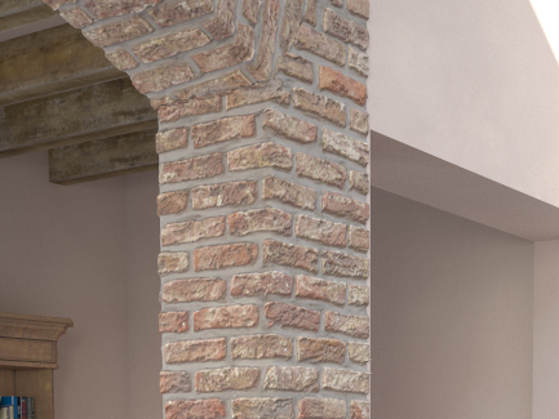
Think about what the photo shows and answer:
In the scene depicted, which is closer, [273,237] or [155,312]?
[273,237]

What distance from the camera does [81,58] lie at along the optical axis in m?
4.70

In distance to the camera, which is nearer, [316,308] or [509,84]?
[316,308]

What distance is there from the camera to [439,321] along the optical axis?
5.41 m

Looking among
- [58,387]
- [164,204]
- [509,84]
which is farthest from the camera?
[58,387]

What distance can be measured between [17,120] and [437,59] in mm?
2539

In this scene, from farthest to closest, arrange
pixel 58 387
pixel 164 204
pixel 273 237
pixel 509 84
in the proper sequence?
pixel 58 387 → pixel 509 84 → pixel 164 204 → pixel 273 237

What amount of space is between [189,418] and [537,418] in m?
2.24

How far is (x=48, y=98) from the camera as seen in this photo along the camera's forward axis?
563 centimetres

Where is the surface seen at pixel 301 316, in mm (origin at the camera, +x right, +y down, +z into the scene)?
(53, 268, 3101)

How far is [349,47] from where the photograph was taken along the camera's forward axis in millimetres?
3422

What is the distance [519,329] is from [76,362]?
2437mm

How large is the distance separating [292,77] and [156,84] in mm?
353

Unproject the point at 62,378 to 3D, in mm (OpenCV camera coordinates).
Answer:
(-1128, 863, 6238)

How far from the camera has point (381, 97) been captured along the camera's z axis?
11.6 ft

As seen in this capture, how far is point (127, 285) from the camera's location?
6.70m

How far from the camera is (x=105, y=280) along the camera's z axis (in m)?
6.58

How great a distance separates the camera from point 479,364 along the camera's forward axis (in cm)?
524

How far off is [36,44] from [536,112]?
189 cm

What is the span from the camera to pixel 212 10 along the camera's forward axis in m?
2.99

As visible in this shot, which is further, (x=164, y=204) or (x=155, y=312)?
(x=155, y=312)

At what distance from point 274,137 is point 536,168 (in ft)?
4.85

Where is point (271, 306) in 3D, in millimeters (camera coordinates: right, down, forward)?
(-23, 237, 3024)
